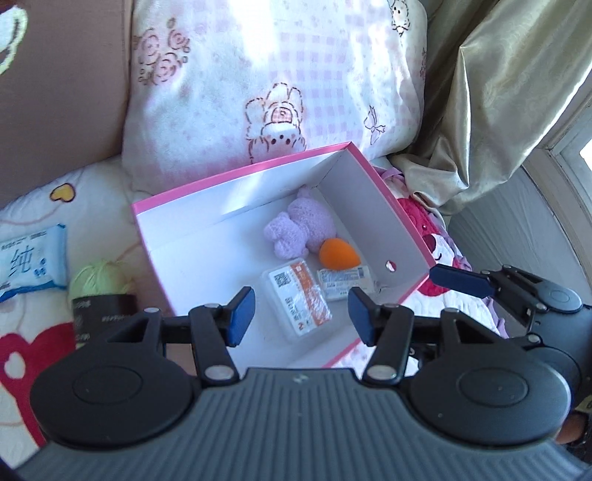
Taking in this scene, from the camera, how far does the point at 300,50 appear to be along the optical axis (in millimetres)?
322

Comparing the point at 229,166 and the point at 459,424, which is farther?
the point at 229,166

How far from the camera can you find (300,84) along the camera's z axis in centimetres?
35.0

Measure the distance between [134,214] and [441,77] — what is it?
812 mm

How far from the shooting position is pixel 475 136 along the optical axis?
512 millimetres

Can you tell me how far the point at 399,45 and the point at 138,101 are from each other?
1.501 feet

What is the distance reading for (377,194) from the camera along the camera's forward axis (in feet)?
1.157

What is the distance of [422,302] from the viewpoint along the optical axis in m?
0.405

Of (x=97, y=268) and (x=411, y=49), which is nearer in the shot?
(x=97, y=268)

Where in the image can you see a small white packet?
(344, 282)

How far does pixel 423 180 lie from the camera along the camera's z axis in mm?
498

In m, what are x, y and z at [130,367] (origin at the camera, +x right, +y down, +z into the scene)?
(-0.042, 0.035, 0.053)

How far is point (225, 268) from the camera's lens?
322 millimetres

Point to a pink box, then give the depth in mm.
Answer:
(241, 171), 270 mm

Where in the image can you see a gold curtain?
(499, 93)

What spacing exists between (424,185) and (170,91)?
1.526 feet

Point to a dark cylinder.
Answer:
(99, 311)

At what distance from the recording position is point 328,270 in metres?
0.350

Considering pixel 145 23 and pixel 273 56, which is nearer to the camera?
pixel 145 23

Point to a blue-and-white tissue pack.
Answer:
(30, 265)

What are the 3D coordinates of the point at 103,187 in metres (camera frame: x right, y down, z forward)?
(-0.258, -0.053, 0.297)

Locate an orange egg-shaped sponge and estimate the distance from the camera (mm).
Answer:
[339,254], 347 mm

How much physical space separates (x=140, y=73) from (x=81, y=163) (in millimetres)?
144
